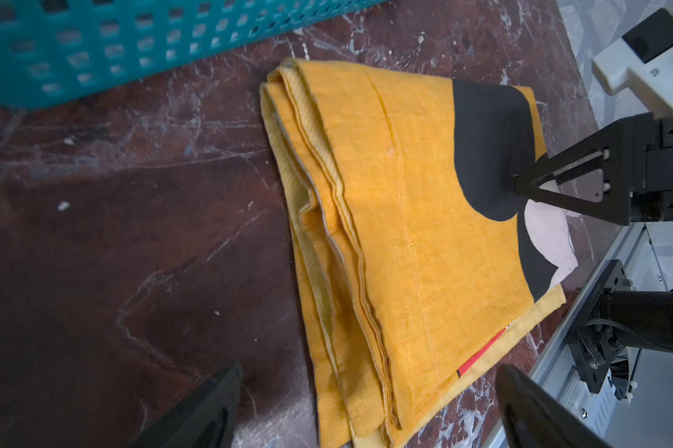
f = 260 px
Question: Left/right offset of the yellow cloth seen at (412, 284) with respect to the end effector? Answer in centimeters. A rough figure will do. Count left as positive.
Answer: -3

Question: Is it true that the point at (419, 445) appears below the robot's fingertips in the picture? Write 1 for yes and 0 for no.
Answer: 1

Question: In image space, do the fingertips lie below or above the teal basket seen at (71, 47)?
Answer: below

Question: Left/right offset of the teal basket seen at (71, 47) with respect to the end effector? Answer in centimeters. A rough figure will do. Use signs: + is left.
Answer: 9

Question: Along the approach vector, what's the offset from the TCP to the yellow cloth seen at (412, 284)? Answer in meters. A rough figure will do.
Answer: 0.07

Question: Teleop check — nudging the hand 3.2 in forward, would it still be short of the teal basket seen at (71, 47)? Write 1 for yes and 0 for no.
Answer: 0

